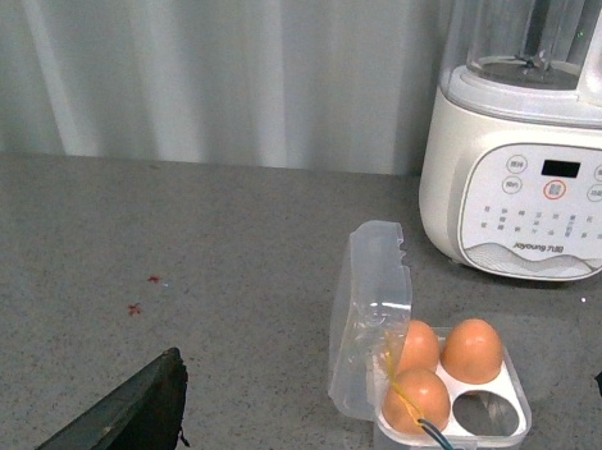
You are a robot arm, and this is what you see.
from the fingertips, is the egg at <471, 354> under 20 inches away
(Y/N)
Y
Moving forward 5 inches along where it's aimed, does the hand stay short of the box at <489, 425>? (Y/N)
Y
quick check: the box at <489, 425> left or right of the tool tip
Right
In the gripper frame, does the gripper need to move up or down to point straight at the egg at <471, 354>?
Down
